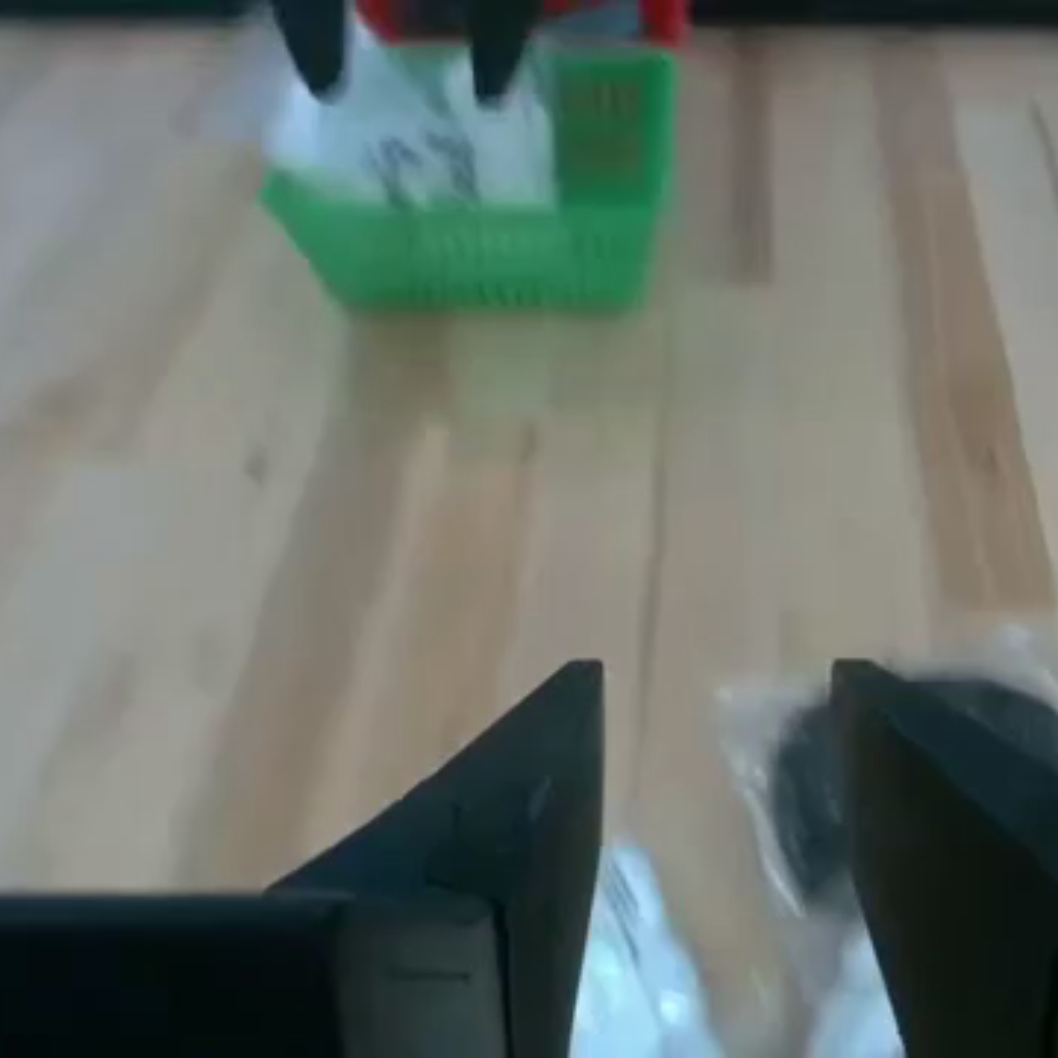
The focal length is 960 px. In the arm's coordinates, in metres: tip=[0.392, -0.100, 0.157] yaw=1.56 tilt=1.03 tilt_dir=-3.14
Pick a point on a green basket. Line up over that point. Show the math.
Green basket: at (439, 254)
Where the gripper would land: (712, 1013)
Error right in the image ~ -0.092 m
Error up in the image ~ 0.259 m
Image right, in the arm's axes = (cos(yaw), sin(yaw)) = (cos(1.56), sin(1.56)) = (0.011, 1.000)
Image up, in the arm's axes = (-sin(yaw), cos(yaw)) = (-1.000, 0.011)
Move = error right * image right + error up * image up = -0.092 * (0.011, 1.000) + 0.259 * (-1.000, 0.011) = (-0.260, -0.089) m
Goal = tip + move = (0.392, -0.100) + (-0.260, -0.089) = (0.132, -0.189) m
Distance to move = sqrt((-0.260)**2 + (-0.089)**2) = 0.275 m
Lined up before moving (within 0.02 m)? 0.275 >= 0.02, so no
